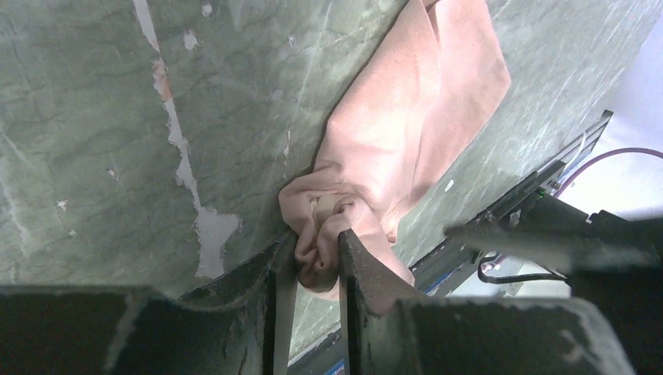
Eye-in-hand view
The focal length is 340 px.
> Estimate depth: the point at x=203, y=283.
0.131 m
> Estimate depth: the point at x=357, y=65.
0.126 m
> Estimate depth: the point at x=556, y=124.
0.357 m
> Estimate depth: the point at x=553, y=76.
0.273 m
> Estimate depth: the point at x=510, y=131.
0.273 m
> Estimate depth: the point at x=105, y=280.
0.103 m
